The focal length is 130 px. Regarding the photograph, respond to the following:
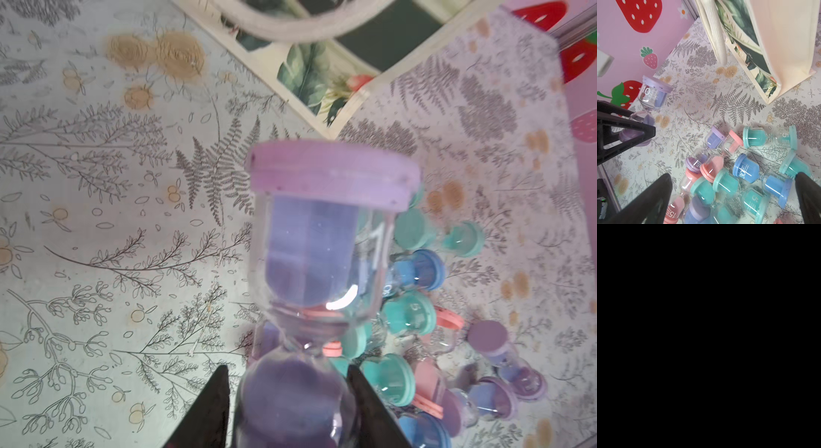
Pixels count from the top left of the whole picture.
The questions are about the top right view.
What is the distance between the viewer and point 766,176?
0.698ft

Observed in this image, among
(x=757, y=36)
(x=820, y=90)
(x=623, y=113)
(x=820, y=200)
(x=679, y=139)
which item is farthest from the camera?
(x=679, y=139)

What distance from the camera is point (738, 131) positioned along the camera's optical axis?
0.305 meters

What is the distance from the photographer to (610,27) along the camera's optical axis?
1.771 feet

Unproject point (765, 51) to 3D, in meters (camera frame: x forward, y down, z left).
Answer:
(0.176, -0.086, -0.086)

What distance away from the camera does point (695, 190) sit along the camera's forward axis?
0.267m

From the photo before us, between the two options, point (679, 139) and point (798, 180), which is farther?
point (679, 139)

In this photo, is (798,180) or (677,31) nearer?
(798,180)

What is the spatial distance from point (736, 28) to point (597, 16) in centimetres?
55.7

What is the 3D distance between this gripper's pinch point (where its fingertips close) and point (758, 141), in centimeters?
16.7

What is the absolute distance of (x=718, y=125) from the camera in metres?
0.342

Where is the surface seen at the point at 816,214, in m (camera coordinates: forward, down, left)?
(0.068, 0.060, -0.067)

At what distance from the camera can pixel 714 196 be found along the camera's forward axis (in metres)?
0.258

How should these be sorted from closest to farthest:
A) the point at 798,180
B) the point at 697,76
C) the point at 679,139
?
1. the point at 798,180
2. the point at 679,139
3. the point at 697,76

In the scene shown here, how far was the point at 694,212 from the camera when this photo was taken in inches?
9.63

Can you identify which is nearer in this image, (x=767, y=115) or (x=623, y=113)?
(x=623, y=113)

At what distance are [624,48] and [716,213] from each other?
2.139 feet

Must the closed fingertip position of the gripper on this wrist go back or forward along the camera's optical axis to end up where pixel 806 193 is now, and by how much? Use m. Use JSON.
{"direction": "back", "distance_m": 0.021}

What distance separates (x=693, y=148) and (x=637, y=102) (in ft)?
1.235

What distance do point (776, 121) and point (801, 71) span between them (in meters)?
0.129

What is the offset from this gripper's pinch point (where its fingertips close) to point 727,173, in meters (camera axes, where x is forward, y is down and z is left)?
(0.159, 0.068, -0.020)

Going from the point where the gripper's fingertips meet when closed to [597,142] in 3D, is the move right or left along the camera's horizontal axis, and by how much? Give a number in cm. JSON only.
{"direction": "left", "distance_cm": 13.8}

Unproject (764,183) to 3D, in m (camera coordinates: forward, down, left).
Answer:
(0.207, 0.117, -0.097)

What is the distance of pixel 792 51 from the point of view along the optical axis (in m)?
0.219

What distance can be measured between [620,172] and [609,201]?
0.074 meters

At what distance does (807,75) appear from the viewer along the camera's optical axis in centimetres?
25.9

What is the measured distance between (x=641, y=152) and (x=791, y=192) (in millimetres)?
439
